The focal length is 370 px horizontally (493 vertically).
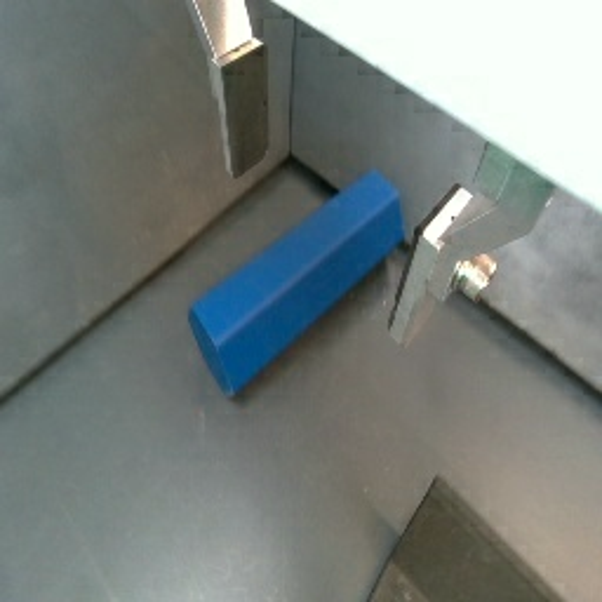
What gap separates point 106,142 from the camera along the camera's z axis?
0.799 ft

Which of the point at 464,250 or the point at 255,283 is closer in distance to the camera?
the point at 464,250

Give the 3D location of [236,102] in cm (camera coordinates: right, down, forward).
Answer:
(-2.2, -5.8, 14.2)

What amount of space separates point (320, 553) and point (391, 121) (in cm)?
23.6

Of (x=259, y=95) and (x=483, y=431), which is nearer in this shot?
(x=259, y=95)

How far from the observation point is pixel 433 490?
0.562ft

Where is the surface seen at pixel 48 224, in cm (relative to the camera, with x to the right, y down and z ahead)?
(-15.2, -3.7, 22.6)

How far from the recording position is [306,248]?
0.228m

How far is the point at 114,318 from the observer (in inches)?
9.92

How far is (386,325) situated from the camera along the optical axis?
0.258 metres

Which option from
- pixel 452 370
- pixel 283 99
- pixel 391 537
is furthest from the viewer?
pixel 283 99

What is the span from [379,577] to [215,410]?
11.3 cm

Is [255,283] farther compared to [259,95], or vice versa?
[255,283]

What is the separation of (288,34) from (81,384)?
0.883ft

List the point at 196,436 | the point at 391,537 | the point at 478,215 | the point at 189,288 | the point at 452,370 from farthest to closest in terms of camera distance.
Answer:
the point at 189,288 → the point at 452,370 → the point at 196,436 → the point at 391,537 → the point at 478,215

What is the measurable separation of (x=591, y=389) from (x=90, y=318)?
331 millimetres

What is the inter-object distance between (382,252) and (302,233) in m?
0.061

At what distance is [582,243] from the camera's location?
0.765 feet

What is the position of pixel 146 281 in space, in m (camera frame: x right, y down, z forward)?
(-0.107, -0.012, 0.268)

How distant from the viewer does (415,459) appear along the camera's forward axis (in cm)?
21.4

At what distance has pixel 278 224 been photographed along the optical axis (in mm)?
301

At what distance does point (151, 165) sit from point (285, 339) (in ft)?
0.451

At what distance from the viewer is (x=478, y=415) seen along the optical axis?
0.749 feet
